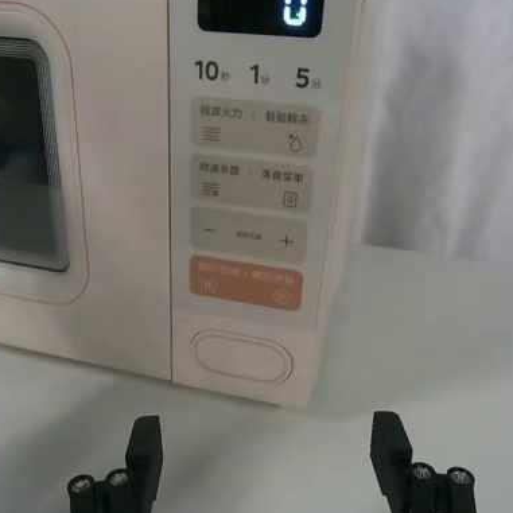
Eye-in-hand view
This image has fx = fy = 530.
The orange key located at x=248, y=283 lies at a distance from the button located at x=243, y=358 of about 5cm.
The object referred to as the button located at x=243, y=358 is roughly 6cm long.
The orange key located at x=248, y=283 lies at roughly 27cm from the camera.
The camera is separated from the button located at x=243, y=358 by 29cm.
